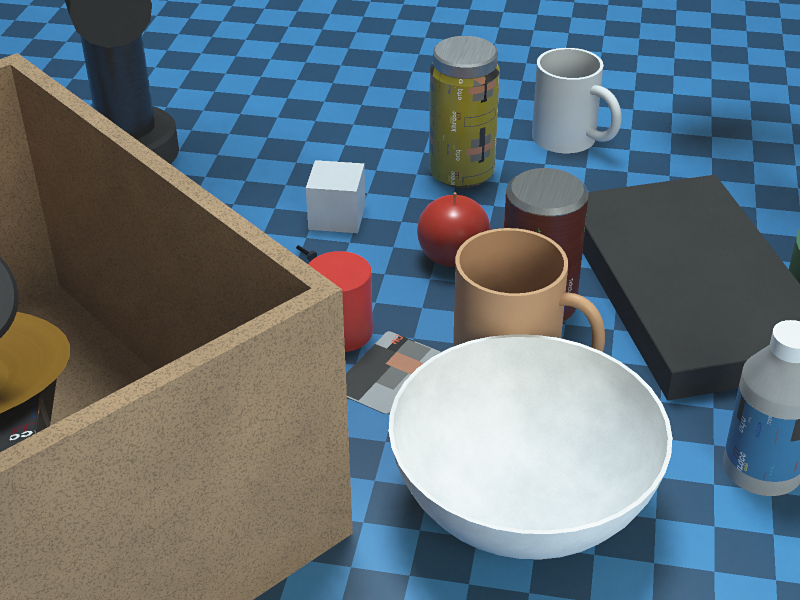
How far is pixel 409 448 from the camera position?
904 millimetres

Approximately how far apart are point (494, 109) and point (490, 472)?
1.314 ft

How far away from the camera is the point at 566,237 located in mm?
1013

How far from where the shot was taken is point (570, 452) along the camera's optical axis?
0.95 m

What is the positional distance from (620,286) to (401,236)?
218 mm

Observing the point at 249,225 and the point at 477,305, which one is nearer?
the point at 249,225

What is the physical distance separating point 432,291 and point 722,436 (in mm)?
283

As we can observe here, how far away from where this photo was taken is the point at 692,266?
1.09m

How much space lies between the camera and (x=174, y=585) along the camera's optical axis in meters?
0.79

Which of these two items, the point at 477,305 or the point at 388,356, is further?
the point at 388,356

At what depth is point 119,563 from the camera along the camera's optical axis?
743 mm

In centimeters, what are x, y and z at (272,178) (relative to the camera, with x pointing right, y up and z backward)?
(-12.6, 12.0, -125.3)

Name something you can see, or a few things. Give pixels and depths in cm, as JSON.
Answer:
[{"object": "card", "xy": [385, 370], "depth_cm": 103.1}, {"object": "box", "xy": [688, 280], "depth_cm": 107.2}]

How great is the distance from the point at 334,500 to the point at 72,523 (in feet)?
0.70

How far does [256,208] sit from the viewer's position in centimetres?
121.3

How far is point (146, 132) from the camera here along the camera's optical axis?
1.25 meters

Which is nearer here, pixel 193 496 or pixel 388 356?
pixel 193 496

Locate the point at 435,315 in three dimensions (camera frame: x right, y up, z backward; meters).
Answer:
(0.030, -0.013, -1.086)
